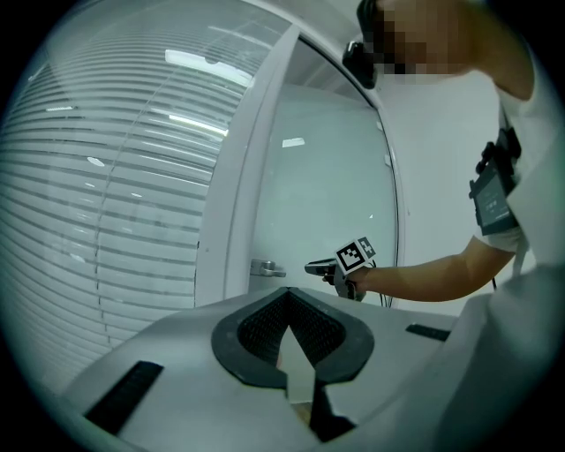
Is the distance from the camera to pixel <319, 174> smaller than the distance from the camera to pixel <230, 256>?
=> nope
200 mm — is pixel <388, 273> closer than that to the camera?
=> nope
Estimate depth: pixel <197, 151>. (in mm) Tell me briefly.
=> Close to 160 mm.
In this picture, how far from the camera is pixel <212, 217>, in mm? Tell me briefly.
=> Roughly 167 mm.
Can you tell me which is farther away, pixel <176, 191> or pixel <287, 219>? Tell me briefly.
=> The more distant is pixel <287, 219>.
